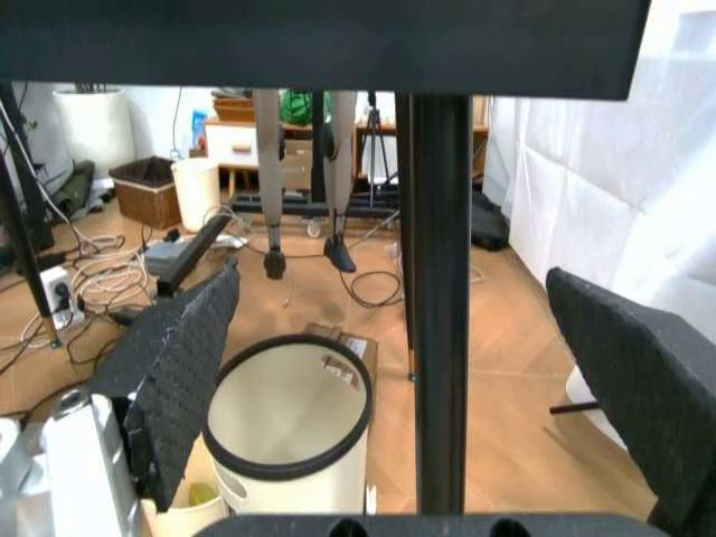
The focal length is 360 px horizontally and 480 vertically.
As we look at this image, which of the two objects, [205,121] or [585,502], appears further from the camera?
[205,121]

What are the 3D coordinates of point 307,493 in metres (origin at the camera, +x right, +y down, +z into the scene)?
(-0.055, 0.192, 0.411)

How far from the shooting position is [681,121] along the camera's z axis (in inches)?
33.49

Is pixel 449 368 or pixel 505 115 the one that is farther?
pixel 505 115

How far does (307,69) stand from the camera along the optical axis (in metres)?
0.191

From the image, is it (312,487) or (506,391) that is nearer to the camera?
(312,487)

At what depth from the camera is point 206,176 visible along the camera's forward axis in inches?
75.91

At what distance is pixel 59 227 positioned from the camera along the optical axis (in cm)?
201.6

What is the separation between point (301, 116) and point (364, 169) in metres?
0.496

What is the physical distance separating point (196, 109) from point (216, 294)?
2.800m

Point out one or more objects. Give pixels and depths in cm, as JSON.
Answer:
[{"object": "table leg", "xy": [440, 302], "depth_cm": 29.4}, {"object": "black-rimmed white bin", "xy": [291, 432], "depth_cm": 62.4}]

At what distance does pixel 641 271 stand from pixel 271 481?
2.838ft

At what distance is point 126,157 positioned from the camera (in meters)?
2.431

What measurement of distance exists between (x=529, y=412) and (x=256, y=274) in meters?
1.179

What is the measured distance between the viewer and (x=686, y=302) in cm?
69.2

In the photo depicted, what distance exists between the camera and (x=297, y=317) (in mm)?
1428

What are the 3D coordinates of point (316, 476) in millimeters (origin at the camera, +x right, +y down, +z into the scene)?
(-44, 174, 404)

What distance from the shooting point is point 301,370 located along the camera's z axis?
1.952 ft
